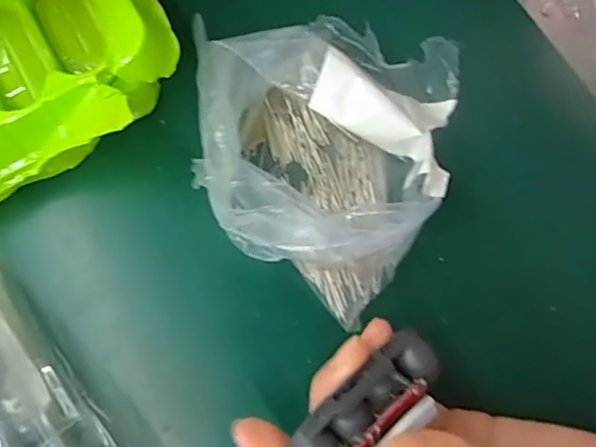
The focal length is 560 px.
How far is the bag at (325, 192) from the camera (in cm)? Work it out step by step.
Edge pixels: (344, 23), (346, 331)
Actual span ≈ 14.1 cm
Apparent span = √((346 − 344)² + (331 − 23)²) = 308 px
Distance from the camera = focal length × actual span ÷ apparent span = 560 × 14.1 ÷ 308 = 25.6 cm
